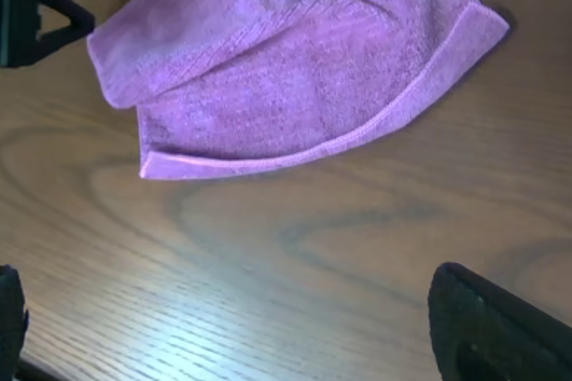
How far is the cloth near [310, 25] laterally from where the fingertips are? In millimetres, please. That's 70mm right.
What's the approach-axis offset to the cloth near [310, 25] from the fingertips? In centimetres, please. Roughly 31.1cm.
